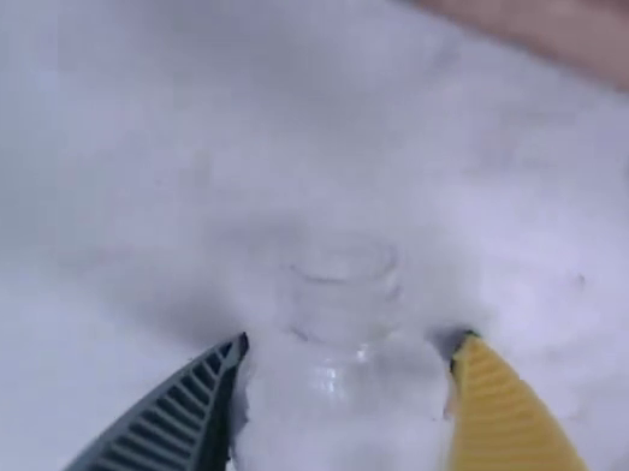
### What's the distance from my viewpoint to the bare bottle at (343, 305)? Reply in plain English.
It's 11.8 cm away.

### Where along the depth axis is the surface at (272, 113), counting from the camera? Reply in plain English.
10.7 cm or so.

### Quick sanity check: the surface at (46, 109) more than 16 cm out from the camera?
Nope

### how far away is the surface at (375, 292) from the camera in this shot
Reply in plain English.
Depth: 11.7 cm.

